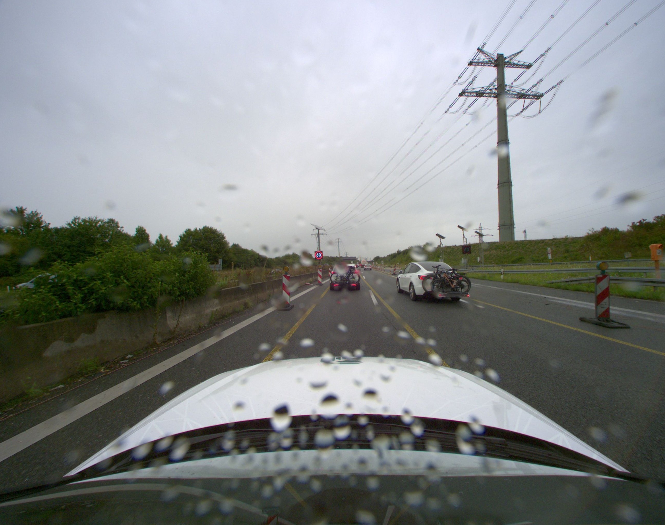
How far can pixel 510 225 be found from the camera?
225 ft

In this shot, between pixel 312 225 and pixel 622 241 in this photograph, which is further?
pixel 622 241

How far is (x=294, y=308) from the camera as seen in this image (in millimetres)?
8825

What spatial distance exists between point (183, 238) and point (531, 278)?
66.4 m

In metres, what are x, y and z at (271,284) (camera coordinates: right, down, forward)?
(-2.92, 1.04, 12.12)

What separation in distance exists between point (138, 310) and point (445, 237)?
43230 millimetres

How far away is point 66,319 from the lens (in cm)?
374

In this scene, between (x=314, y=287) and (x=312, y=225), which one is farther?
(x=312, y=225)

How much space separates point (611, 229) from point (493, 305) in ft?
187

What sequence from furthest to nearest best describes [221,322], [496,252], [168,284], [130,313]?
[496,252], [221,322], [168,284], [130,313]

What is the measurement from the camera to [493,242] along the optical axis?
60.4m

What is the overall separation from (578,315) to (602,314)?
91cm

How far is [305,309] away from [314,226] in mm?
26215

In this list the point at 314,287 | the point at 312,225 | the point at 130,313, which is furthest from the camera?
the point at 312,225

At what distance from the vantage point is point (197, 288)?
6181 mm

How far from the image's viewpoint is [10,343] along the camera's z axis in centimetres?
308

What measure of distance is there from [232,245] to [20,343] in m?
75.1

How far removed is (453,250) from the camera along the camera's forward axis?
234 ft

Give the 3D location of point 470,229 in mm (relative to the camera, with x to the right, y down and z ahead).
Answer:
(17772, -4196, 31991)

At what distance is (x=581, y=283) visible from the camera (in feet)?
42.1

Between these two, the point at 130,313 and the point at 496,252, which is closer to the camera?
the point at 130,313

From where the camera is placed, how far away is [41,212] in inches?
139

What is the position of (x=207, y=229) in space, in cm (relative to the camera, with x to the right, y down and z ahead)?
(-3177, -841, 6457)
